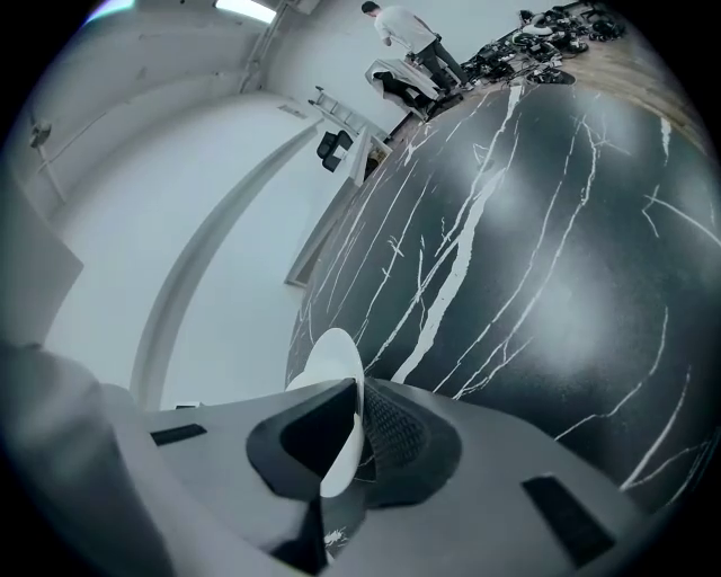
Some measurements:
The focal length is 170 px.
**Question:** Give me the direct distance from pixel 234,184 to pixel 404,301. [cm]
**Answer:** 177 centimeters

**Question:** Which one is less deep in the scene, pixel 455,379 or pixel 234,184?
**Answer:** Pixel 455,379

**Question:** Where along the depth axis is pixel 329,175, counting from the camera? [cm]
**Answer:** 208 centimeters

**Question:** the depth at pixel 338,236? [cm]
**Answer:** 47 centimeters

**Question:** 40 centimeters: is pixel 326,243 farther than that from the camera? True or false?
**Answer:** True

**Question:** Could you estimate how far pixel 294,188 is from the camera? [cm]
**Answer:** 164 centimeters

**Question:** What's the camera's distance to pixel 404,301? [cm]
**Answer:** 17 centimeters

